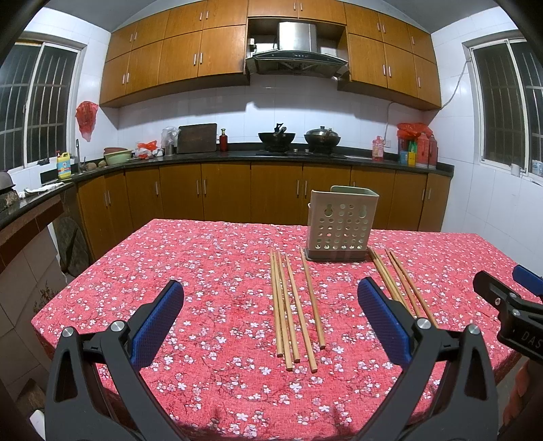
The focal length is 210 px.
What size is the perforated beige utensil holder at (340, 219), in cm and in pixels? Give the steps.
True span ≈ 15.5 cm
Opposite edges: (339, 261), (344, 186)
Span in pixels = √((344 - 339)² + (261 - 186)²) = 75 px
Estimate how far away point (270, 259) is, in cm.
41.8
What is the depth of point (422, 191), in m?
1.526
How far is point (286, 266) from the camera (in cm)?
39.2
